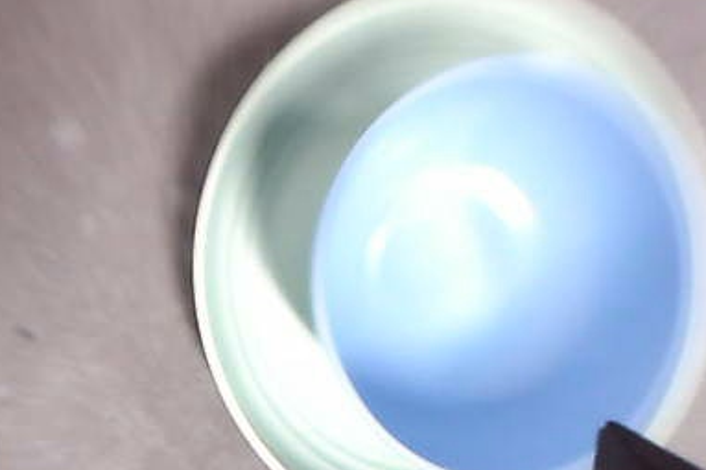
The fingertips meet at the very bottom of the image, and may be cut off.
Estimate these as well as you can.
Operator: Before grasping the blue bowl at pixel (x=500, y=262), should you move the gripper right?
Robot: Yes
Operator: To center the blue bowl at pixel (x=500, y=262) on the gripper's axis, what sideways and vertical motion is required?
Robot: Right 0.076 metres; down 0.044 metres
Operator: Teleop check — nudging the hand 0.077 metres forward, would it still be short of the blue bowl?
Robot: Yes
